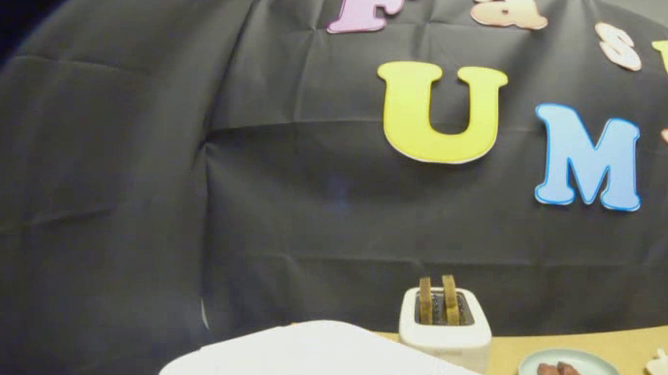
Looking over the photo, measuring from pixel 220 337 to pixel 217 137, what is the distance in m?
0.70

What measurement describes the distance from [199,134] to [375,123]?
0.52 metres

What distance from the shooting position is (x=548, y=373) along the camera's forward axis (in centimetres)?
34.4

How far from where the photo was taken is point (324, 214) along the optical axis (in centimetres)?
79.6

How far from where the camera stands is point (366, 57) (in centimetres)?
82.9

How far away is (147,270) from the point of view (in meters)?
0.70

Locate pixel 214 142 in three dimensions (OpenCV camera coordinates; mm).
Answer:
(-370, -167, 903)

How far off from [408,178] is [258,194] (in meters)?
0.40

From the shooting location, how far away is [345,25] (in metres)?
0.87

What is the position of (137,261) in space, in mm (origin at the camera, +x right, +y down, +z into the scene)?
(-525, 177, 674)

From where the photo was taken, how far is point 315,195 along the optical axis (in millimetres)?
807

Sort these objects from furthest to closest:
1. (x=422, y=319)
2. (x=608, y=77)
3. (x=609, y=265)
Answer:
(x=608, y=77) > (x=609, y=265) > (x=422, y=319)

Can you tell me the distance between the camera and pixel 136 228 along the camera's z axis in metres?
0.69

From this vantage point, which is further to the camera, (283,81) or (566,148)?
(283,81)

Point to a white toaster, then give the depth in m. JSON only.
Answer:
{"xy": [445, 329], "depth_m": 0.336}

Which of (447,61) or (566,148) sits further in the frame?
(447,61)

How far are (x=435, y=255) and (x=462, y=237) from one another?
8.6 centimetres

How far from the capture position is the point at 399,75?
31.06 inches
